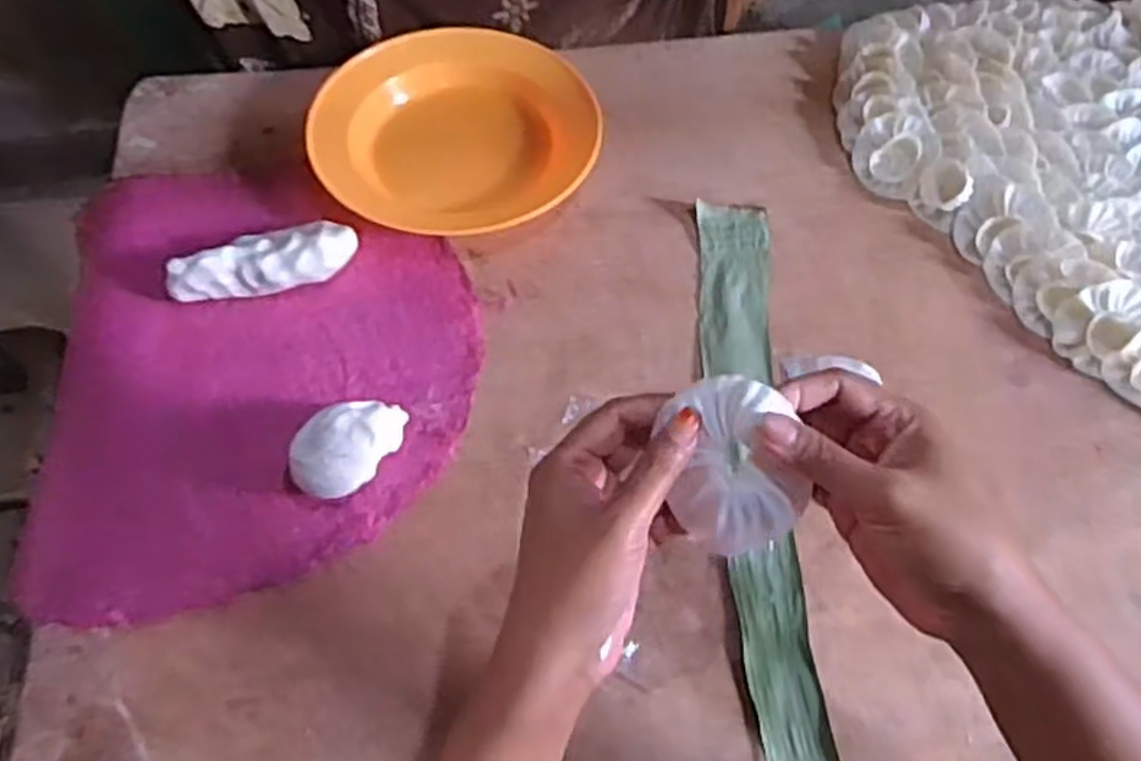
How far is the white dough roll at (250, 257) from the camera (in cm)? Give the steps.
Edge pixels: (164, 282), (359, 246)
Physical span ≈ 14.0 cm
Apparent span = √((359 - 164)² + (282 - 246)²) = 198 px
Focal length ≈ 900 px
Distance from the camera = focal length · physical span / apparent span = 900 · 14.0 / 198 = 63.6 cm
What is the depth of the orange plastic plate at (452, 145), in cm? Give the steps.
Edge pixels: (303, 132), (603, 132)
Physical span ≈ 24.2 cm
Apparent span = 603 - 303 = 300 px
Distance from the camera = focal length · physical span / apparent span = 900 · 24.2 / 300 = 72.6 cm
